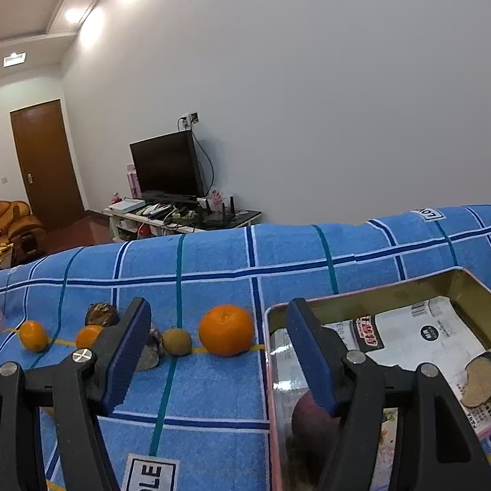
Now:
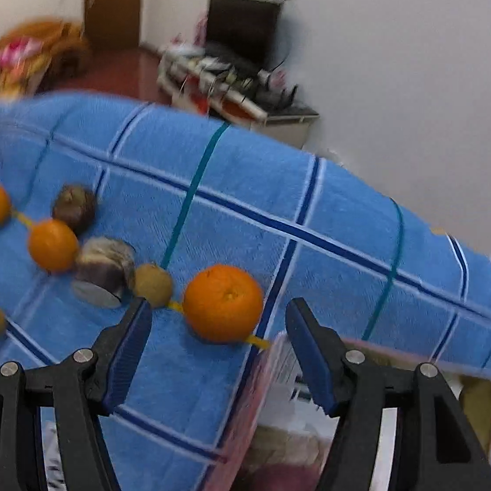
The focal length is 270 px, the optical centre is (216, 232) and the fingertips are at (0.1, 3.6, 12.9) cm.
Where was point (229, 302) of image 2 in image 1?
[227, 319]
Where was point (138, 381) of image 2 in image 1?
[189, 398]
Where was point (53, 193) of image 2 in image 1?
[82, 313]
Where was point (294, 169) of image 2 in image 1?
[236, 238]
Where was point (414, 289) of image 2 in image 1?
[352, 262]
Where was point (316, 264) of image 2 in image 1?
[276, 284]
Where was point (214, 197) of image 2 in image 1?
[194, 276]
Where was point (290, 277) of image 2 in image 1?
[263, 300]
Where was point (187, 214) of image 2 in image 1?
[181, 293]
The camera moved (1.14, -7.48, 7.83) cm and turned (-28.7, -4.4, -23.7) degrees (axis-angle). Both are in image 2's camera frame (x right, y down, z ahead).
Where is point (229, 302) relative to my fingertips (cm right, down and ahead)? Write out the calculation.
Match in image 1: (227, 319)
Lens distortion: small
Corrected for the turn = (227, 319) rotated by (28.7, 4.4, 23.7) degrees = (240, 186)
Disparity in y = 186 − 302 = -116 px
Pixels from centre = 186 − 232 = -46 px
Depth = (focal length × move down − pixels from centre × move ahead) / disparity = (270 × (-7.48) − (-46) × 7.83) / (-116) = (-2019.6 − (-360.18)) / (-116) = -1659.42 / (-116) = 14.3 cm
Right of the camera = (x − centre x) × depth / focal length = (229 − 216) × 14.3 / 270 = 0.7 cm
Down from the camera = (y − centre y) × depth / focal length = (302 − 232) × 14.3 / 270 = 3.7 cm
Offset = (right, down, depth) − fingertips = (0.7, 3.7, 14.3) − (0.1, 3.6, 12.9) = (0.6, 0.1, 1.4) cm
If I closed now, would that point be between the fingertips? maybe
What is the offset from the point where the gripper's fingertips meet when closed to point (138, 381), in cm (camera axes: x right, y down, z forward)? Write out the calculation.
Match in image 1: (189, 398)
Lens distortion: large, but it has little effect on this depth
Corrected for the turn = (189, 398) rotated by (28.7, 4.4, 23.7) degrees = (182, 232)
Disparity in y = 232 − 381 = -149 px
Pixels from centre = 232 − 232 = 0 px
Depth = (focal length × move down − pixels from centre × move ahead) / disparity = (270 × (-7.48) − 0 × 7.83) / (-149) = (-2019.6 − 0) / (-149) = -2019.6 / (-149) = 13.6 cm
Right of the camera ≈ -4.5 cm
Down from the camera ≈ 8.7 cm
Offset = (right, down, depth) − fingertips = (-4.5, 8.7, 13.6) − (0.1, 3.6, 12.9) = (-4.6, 5.1, 0.7) cm
If I closed now, would that point be between the fingertips? no
